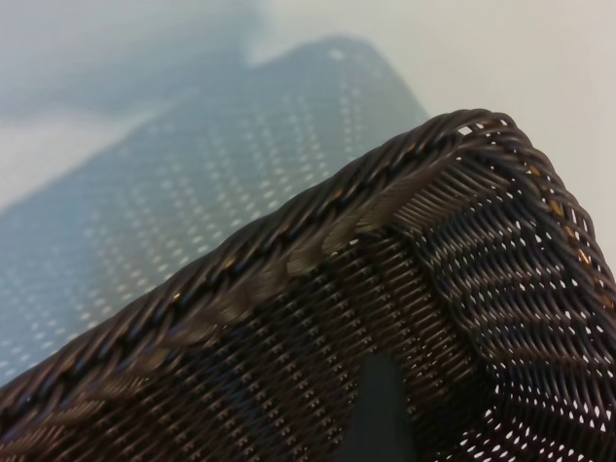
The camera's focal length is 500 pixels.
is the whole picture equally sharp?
no, the woven rim is fairly sharp but the dark shape at the bottom edge is blurry.
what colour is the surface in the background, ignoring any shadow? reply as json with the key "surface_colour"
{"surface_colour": "white"}
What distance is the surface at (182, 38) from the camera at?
About 23.0 cm.
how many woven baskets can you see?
just one
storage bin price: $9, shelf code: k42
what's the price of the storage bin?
$9
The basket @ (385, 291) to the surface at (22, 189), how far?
The distance is about 16.9 cm.
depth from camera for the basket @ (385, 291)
About 25.2 cm from the camera.
